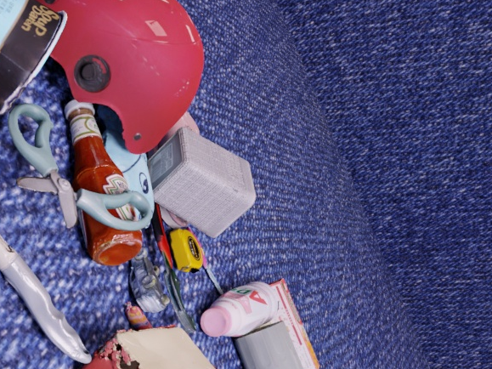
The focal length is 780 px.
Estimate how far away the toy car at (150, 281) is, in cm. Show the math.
Edge pixels: (134, 257), (157, 313)
True size ≈ 7.1 cm
Size in the image = √((157 - 134)² + (313 - 257)²) = 61 px
Depth = focal length × true size / size in the image = 780 × 7.1 / 61 = 90.8 cm
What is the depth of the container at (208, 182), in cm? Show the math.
Edge pixels: (153, 153), (247, 210)
True size ≈ 14.3 cm
Size in the image = √((247 - 153)² + (210 - 153)²) = 110 px
Depth = focal length × true size / size in the image = 780 × 14.3 / 110 = 101.4 cm
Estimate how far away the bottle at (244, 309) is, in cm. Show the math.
Edge pixels: (201, 328), (278, 294)
True size ≈ 12.0 cm
Size in the image = √((278 - 201)² + (328 - 294)²) = 84 px
Depth = focal length × true size / size in the image = 780 × 12.0 / 84 = 111.4 cm
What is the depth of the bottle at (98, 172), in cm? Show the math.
Edge pixels: (82, 102), (120, 265)
True size ≈ 18.5 cm
Size in the image = √((120 - 82)² + (265 - 102)²) = 167 px
Depth = focal length × true size / size in the image = 780 × 18.5 / 167 = 86.4 cm
